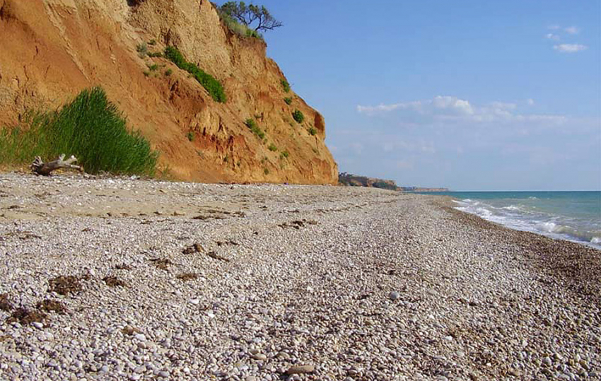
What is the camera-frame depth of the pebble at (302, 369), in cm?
317.0
